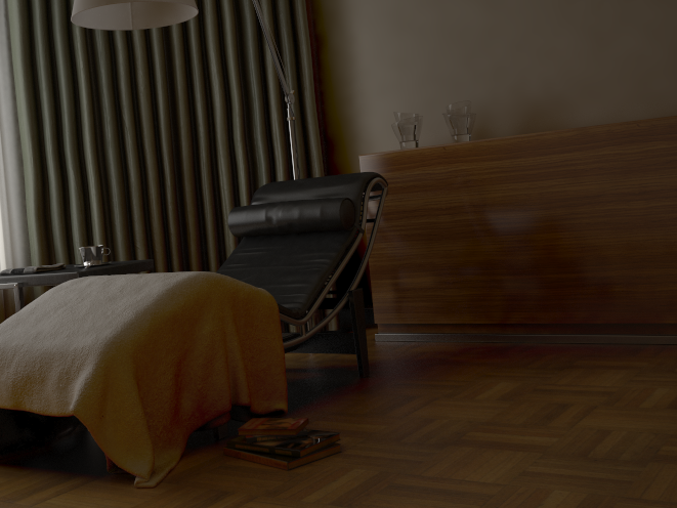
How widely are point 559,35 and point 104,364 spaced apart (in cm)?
278

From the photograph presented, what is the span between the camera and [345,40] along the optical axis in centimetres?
480

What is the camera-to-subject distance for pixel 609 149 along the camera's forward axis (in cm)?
373

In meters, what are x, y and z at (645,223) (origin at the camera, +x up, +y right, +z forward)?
(0.12, 1.22, 3.70)

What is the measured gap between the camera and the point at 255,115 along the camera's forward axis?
4.63 m

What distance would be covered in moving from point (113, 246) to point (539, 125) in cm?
216

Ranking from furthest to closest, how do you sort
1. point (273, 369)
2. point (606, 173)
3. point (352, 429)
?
point (606, 173) > point (273, 369) > point (352, 429)

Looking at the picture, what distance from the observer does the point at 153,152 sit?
4500 millimetres

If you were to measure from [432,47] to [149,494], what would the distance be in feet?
9.68

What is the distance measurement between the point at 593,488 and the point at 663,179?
1.88 m

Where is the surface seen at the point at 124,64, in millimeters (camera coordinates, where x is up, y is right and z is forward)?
(952, -1072, 4430)

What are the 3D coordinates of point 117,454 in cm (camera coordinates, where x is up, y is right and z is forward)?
(-53, -59, 239)

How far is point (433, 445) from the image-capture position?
8.35 ft

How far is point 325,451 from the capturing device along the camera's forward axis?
250 cm

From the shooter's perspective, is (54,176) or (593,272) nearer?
(593,272)

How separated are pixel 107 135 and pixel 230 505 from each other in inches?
107

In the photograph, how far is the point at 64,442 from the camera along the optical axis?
2887mm

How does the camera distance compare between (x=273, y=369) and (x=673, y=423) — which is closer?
(x=673, y=423)

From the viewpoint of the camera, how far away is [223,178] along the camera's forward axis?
4634 millimetres

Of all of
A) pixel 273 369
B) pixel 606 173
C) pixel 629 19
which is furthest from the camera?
pixel 629 19

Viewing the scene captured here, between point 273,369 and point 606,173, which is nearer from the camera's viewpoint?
point 273,369

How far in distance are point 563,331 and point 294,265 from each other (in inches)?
48.3

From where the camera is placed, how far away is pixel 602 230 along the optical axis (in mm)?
3785
